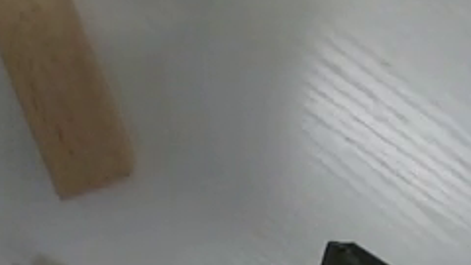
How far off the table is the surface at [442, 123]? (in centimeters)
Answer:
0.0 cm
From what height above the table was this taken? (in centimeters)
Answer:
24.5 cm
